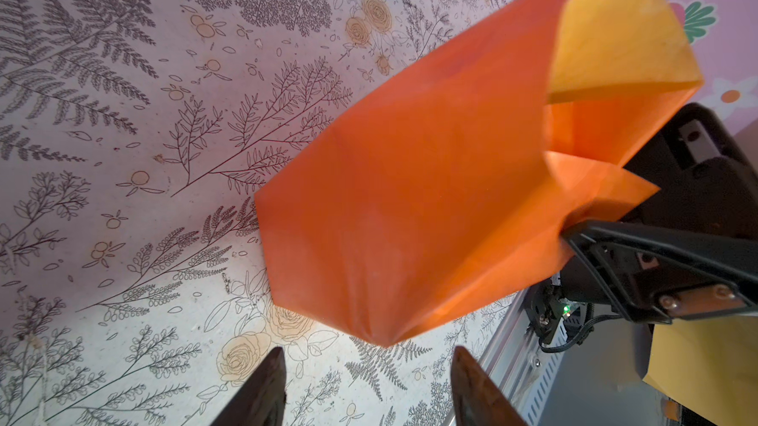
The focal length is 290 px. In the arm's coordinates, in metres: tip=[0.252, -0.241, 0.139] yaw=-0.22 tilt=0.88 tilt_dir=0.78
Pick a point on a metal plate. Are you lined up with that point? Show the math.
Metal plate: pixel (698, 297)
Going straight down, the gripper lands at: (264, 316)
Error right in the image ≈ 0.155 m
Error up in the image ≈ 0.016 m
Image right, in the arm's axes = (cos(yaw), sin(yaw)) = (cos(-0.22), sin(-0.22)) = (0.976, -0.218)
Image up, in the arm's axes = (-sin(yaw), cos(yaw)) = (0.218, 0.976)
Move = error right · image right + error up · image up = 0.155 · (0.976, -0.218) + 0.016 · (0.218, 0.976) = (0.155, -0.018) m
Goal = tip + move = (0.252, -0.241) + (0.155, -0.018) = (0.407, -0.259) m
Distance to move = √(0.155² + (-0.018)²) = 0.156 m
Lined up (within 0.02 m)? 0.156 ≥ 0.02, so no
